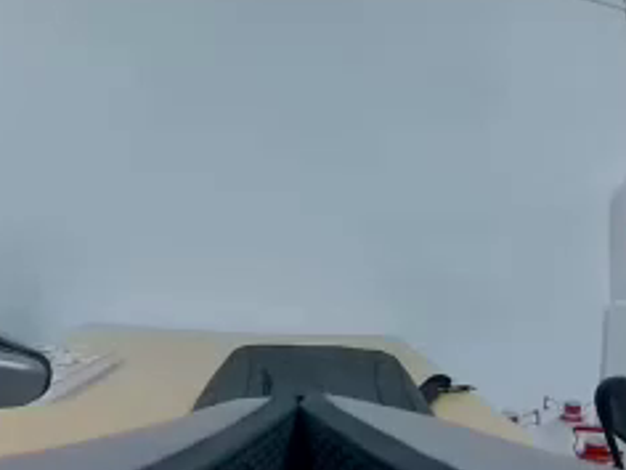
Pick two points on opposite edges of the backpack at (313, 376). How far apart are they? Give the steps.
Real size ~ 32.3 cm
Edge pixels: (214, 374), (413, 379)
Apparent size = sqrt((413 - 214)**2 + (379 - 374)**2) = 199 px
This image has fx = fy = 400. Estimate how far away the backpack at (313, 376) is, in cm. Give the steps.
Depth = focal length * real size / apparent size = 400 * 32.3 / 199 = 64.9 cm
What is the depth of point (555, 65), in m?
1.302
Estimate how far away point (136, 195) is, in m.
1.182
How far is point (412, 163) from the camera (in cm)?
123.8
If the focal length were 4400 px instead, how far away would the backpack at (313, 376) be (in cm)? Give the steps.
Depth = focal length * real size / apparent size = 4400 * 32.3 / 199 = 714.2 cm
